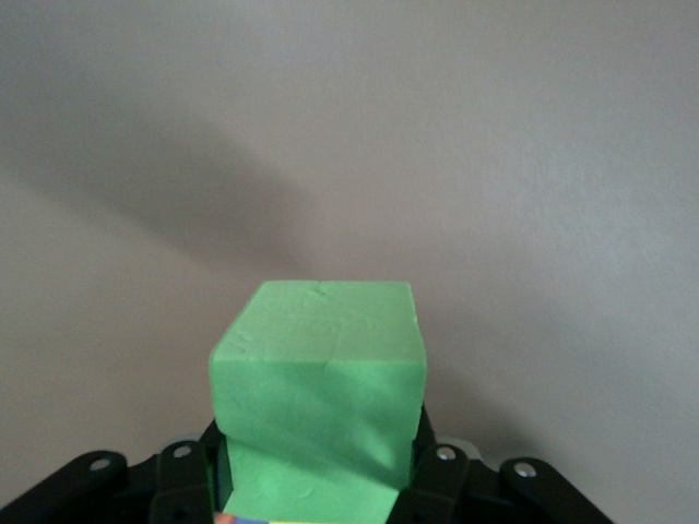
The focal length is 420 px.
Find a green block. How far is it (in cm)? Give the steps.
Pixel: (319, 362)
Edge pixels: (213, 400), (420, 402)
Span in the image = √((420 − 213)² + (402 − 400)²) = 207 px
Real span ≈ 5.8 cm
Depth = focal length × real span / span in the image = 420 × 5.8 / 207 = 11.8 cm
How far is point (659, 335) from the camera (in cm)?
31.6
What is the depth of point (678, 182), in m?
0.28
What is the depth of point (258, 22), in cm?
25.3
